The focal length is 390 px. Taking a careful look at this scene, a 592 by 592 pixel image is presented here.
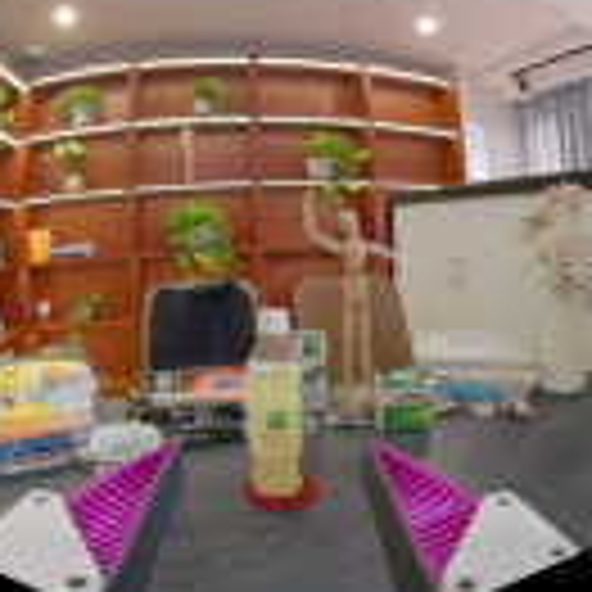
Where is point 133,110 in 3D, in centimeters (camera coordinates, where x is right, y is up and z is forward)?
(-103.3, 120.0, 219.1)

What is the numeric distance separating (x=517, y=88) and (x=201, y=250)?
9.383ft

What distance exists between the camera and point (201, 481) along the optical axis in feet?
1.451

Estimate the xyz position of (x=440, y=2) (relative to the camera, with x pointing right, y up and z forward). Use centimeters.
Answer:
(92.0, 177.0, 176.3)

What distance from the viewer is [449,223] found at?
1218 millimetres

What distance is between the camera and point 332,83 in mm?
2637

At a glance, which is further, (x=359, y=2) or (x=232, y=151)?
(x=232, y=151)

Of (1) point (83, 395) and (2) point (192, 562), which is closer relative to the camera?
(2) point (192, 562)

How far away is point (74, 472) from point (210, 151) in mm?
2418

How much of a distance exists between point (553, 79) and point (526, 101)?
1.466ft

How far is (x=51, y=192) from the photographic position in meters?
2.310

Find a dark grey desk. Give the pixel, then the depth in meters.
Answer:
[259, 567], 0.302 meters

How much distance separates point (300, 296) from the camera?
4.130ft

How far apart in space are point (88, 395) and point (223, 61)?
2.495 m

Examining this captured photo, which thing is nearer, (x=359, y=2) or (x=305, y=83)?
(x=359, y=2)

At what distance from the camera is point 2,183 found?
215.2cm

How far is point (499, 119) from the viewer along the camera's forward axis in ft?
9.140

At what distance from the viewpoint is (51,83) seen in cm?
206.5
